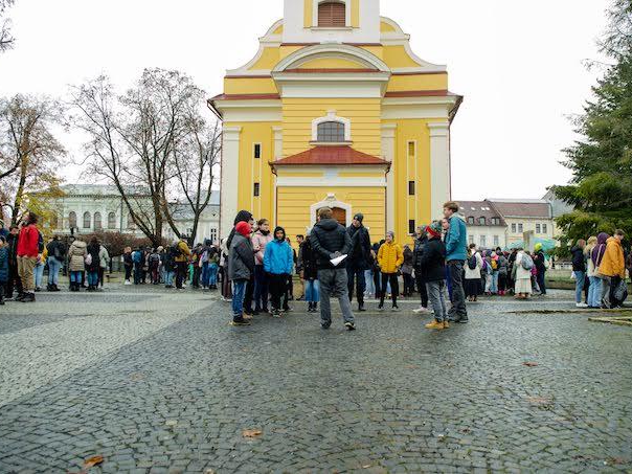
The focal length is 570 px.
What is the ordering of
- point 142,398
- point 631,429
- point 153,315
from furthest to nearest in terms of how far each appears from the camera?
point 153,315, point 142,398, point 631,429

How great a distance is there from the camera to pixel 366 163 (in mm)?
25530

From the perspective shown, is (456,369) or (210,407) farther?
(456,369)

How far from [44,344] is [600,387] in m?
6.12

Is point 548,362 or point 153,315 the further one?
point 153,315

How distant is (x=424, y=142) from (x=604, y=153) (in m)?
10.5

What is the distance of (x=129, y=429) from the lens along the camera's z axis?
362 cm

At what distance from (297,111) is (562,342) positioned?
2258 cm

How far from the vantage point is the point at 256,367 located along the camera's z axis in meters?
5.62

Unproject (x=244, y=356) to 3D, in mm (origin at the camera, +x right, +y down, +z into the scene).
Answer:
(-788, 1311, 6280)

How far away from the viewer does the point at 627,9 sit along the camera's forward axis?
26.8 metres

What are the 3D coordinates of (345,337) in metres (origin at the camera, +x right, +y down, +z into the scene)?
(0.41, 1.38, 7.86)

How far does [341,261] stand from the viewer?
9.00m

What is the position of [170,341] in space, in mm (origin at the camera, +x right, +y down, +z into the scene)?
(-1879, 1347, 7358)

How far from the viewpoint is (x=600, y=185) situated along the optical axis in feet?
93.7

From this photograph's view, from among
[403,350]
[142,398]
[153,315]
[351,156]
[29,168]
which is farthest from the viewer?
[29,168]

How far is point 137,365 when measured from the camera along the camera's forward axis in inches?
224

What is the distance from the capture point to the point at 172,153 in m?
39.7

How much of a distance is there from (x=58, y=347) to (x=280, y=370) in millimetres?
3007

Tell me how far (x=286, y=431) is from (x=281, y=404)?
64 cm

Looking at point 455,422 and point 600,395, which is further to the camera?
point 600,395

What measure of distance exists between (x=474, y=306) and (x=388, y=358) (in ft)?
29.8

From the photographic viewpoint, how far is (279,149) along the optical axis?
3091 centimetres
